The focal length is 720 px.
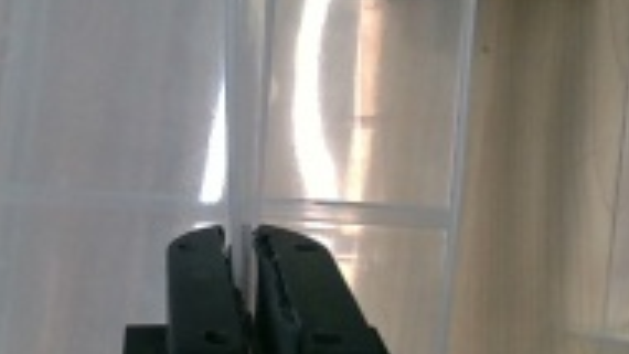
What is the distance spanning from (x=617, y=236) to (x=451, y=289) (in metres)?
0.06

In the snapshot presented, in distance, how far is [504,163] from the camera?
281 millimetres

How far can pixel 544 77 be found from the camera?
0.28 meters

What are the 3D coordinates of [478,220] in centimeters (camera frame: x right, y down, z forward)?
(5.8, 1.6, 28.0)

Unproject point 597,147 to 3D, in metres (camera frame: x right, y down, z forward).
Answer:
(0.095, -0.009, 0.275)

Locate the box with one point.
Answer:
(233, 100)

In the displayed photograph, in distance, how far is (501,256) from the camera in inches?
10.86

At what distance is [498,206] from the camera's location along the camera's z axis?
27.9cm

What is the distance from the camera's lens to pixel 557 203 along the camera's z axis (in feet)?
0.90

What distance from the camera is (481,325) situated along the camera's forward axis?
0.27 meters

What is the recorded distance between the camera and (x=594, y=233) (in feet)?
0.89

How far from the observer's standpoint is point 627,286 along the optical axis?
0.27 meters
